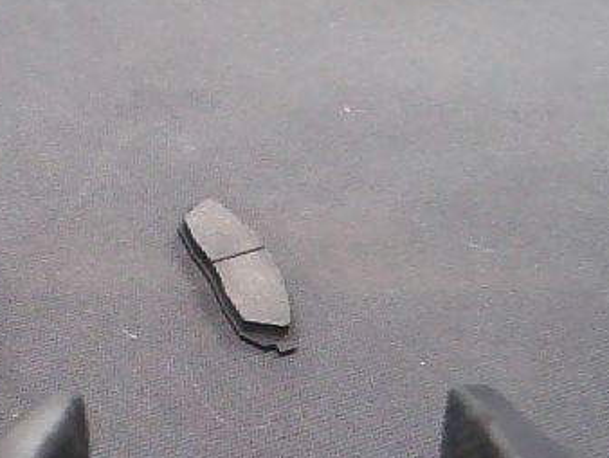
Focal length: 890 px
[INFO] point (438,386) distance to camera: 17.0 inches.
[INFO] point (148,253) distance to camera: 18.7 inches.
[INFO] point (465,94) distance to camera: 25.3 inches.
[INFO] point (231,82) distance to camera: 24.3 inches.
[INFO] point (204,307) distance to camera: 17.7 inches.
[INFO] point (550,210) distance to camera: 21.6 inches.
